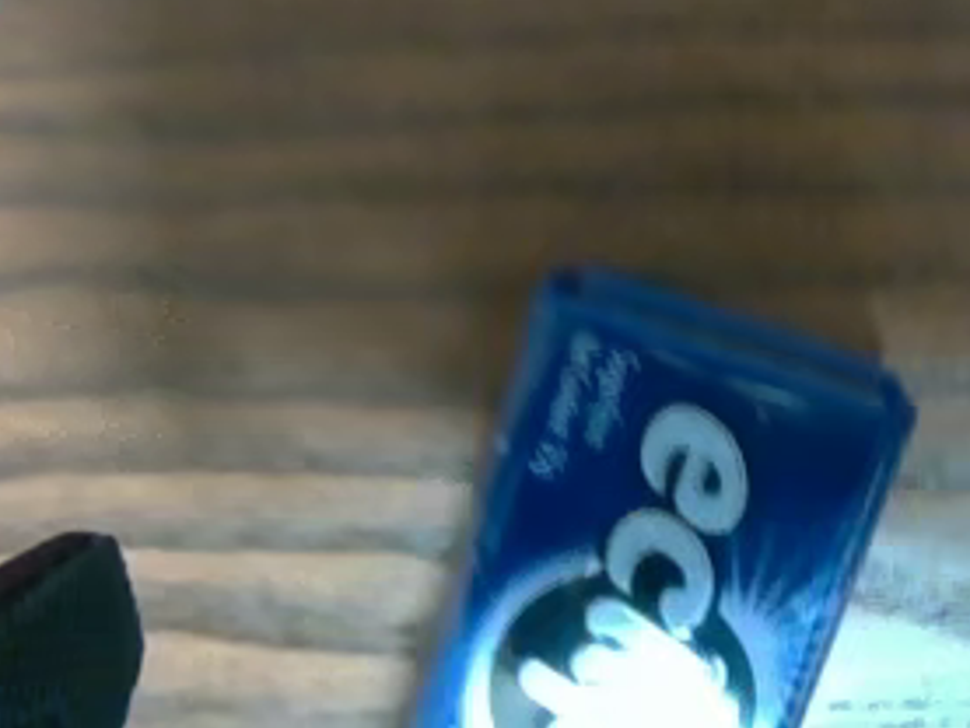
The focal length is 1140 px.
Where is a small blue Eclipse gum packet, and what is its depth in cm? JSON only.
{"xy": [698, 446], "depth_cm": 10.8}
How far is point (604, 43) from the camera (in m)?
0.128
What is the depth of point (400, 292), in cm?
13.2
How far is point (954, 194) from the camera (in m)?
0.126
